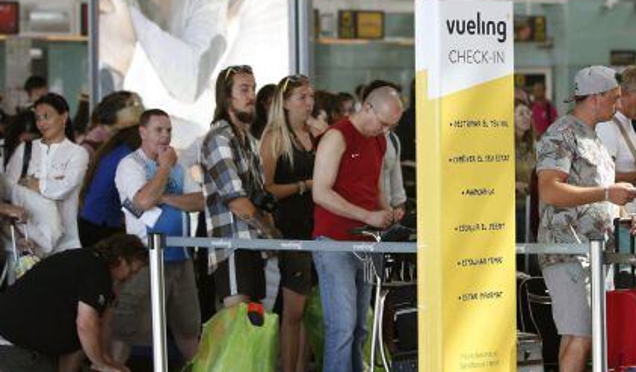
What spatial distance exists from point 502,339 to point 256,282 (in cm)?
195

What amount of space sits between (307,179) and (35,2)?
1141 centimetres

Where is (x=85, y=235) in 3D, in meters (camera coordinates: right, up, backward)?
(-1.23, -0.26, -9.73)

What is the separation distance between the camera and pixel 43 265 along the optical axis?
8438 millimetres

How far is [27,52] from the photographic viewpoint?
20561 mm

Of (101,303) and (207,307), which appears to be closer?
(101,303)

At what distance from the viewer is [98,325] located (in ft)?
27.6

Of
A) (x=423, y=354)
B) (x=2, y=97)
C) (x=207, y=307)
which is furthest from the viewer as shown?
(x=2, y=97)

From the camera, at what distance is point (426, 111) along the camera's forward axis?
7197mm

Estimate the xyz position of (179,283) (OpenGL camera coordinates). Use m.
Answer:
(-0.71, -0.50, -9.37)

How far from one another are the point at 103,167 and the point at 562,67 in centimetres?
1358

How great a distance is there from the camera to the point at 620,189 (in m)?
7.68

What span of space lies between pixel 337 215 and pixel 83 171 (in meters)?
2.05

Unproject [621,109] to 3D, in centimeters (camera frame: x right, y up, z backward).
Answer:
(162, 41, -965)

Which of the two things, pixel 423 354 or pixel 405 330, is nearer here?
pixel 423 354

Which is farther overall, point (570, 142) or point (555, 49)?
point (555, 49)

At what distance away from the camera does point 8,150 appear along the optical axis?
11.6 metres

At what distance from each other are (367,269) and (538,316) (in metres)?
1.45

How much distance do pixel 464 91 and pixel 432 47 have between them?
246 millimetres

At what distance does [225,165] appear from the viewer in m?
8.87

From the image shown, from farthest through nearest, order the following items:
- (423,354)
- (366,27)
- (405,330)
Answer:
(366,27)
(405,330)
(423,354)

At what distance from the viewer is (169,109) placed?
1228 centimetres

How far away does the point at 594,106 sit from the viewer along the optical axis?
783cm
